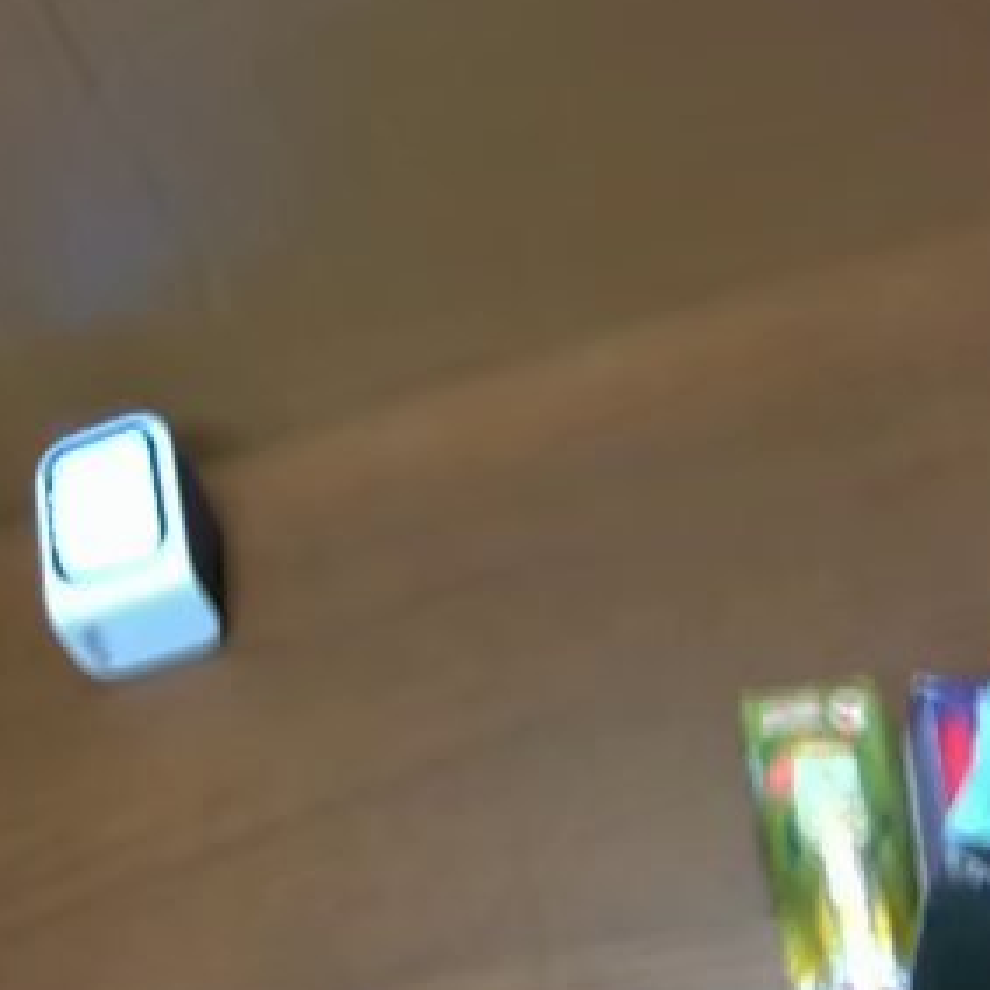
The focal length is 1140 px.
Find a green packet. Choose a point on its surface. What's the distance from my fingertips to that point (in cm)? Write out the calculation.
Where the fingertips would meet: pixel (358, 905), depth ≈ 9.5 cm
Green packet: pixel (816, 736), depth ≈ 44.7 cm
Ahead = object depth - fingertip depth = 44.7 - 9.5 = 35.2 cm
Right of the fingertips ≈ 18.1 cm
Down from the fingertips ≈ 6.3 cm
Straight-line distance = sqrt(ahead^2 + right^2 + down^2) = sqrt(35.2^2 + 18.1^2 + 6.3^2) = 40.1 cm
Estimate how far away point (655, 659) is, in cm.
54.7
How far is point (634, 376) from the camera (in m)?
0.676
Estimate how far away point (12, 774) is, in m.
0.649
